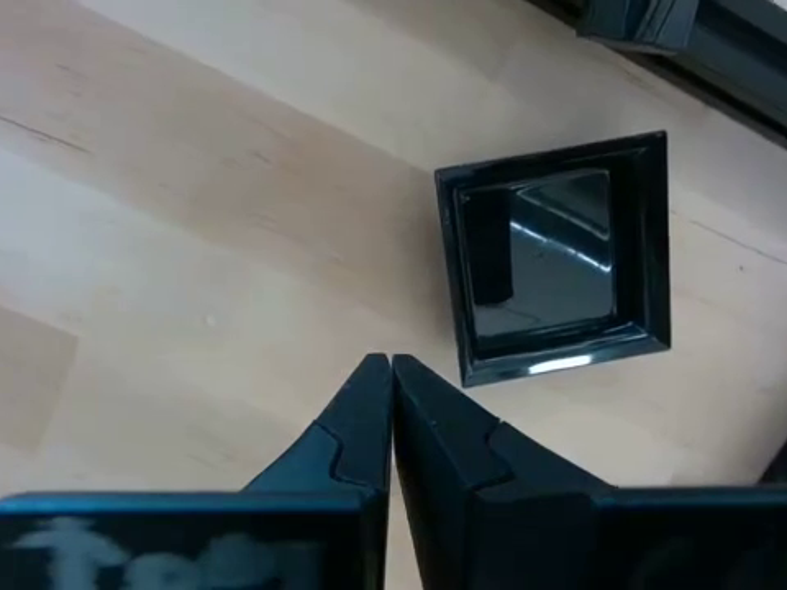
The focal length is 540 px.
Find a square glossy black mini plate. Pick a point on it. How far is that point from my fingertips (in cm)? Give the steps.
Where the fingertips would meet: at (402, 382), depth ≈ 10.9 cm
Square glossy black mini plate: at (553, 213), depth ≈ 15.7 cm
Forward = object depth - fingertip depth = 15.7 - 10.9 = 4.8 cm
Right of the fingertips ≈ 4.9 cm
Down from the fingertips ≈ -4.1 cm
Distance = √(forward² + right² + down²) = √(4.8² + 4.9² + (-4.1)²) = 8.0 cm
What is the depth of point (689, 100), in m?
0.153
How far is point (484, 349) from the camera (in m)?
0.163
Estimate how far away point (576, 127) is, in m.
0.153
